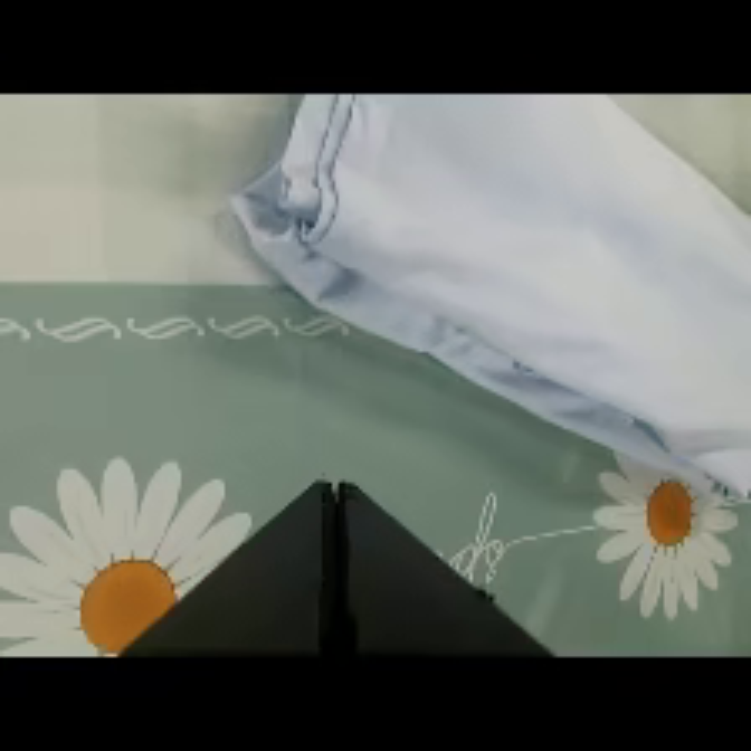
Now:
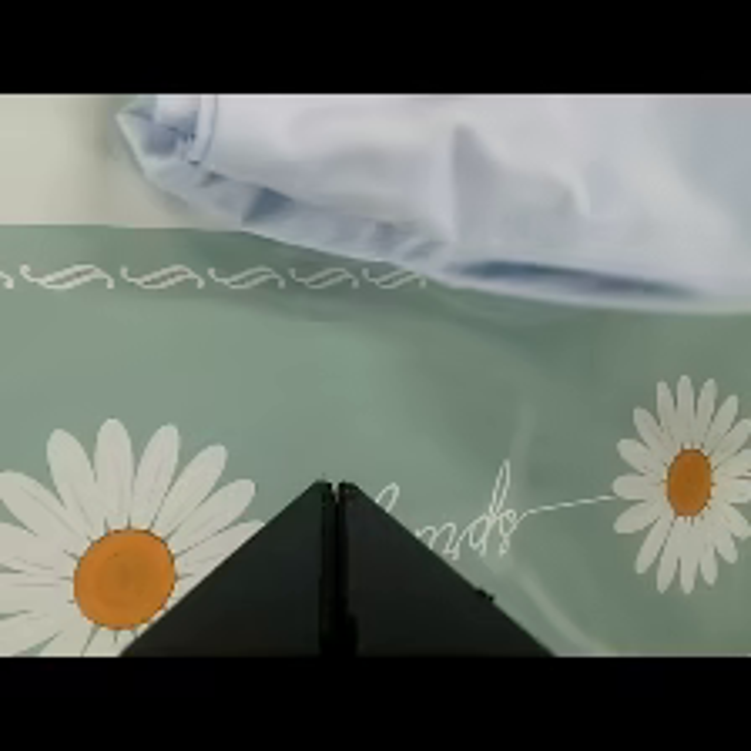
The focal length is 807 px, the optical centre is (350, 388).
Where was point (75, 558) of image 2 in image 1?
[82, 587]
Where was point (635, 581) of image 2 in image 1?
[618, 607]
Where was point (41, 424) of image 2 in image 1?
[52, 462]
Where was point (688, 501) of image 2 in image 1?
[669, 530]
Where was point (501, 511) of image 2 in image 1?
[487, 541]
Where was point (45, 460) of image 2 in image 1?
[55, 496]
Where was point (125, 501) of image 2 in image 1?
[129, 533]
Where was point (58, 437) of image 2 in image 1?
[68, 475]
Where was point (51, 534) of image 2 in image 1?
[60, 565]
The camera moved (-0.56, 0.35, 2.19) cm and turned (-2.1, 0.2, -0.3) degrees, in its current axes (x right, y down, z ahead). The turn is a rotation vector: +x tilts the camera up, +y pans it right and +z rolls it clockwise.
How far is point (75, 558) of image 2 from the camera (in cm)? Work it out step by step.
Match in image 1: (82, 587)
Lens distortion: small
With the camera's turn undone = (82, 587) rotated by (2.1, -0.2, 0.3) degrees = (80, 555)
Parallax in x = 80 - 75 = 5 px, too small to triangulate
Depth by eye ≈ 29.3 cm
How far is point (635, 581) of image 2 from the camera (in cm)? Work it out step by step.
Match in image 1: (618, 607)
Lens distortion: small
With the camera's turn undone = (618, 607) rotated by (2.1, -0.2, 0.3) degrees = (611, 577)
Parallax in x = 611 - 635 = -24 px
Pixels from centre = 611 - 350 = 261 px
Depth = (focal length * move right - pixels from centre * move ahead) / parallax = (807 * (-0.56) - 261 * 2.19) / (-24) = (-451.92 - 571.59) / (-24) = -1023.51 / (-24) = 42.6 cm
